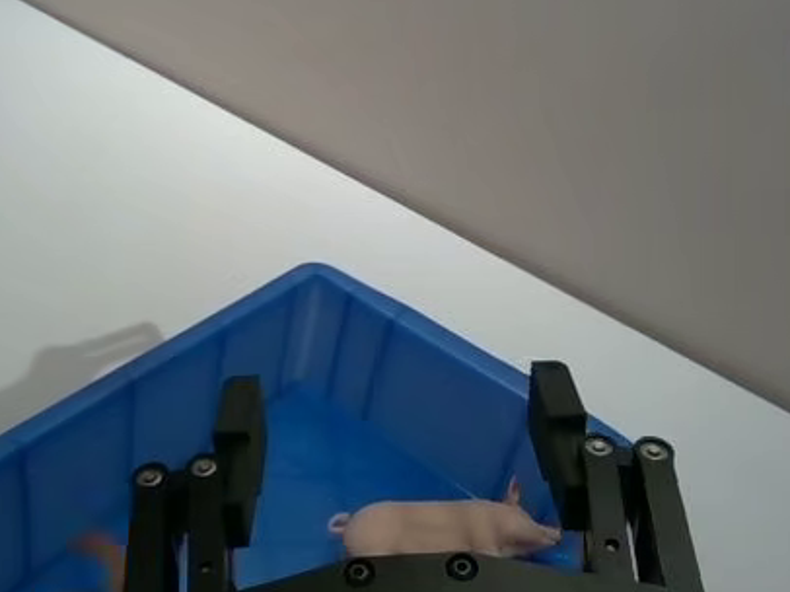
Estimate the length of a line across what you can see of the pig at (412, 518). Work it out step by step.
True size: about 8.4 cm
Endpoints: (331, 518), (532, 518)
Apparent size = 532 - 331 = 201 px
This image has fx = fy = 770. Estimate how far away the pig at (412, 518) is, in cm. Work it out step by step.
Distance from the camera = focal length * true size / apparent size = 770 * 8.4 / 201 = 32.2 cm
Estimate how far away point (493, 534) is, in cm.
30.2
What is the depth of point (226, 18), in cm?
63.5
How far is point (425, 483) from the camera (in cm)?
35.4
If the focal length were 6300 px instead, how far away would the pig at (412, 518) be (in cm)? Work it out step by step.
Distance from the camera = focal length * true size / apparent size = 6300 * 8.4 / 201 = 263.3 cm
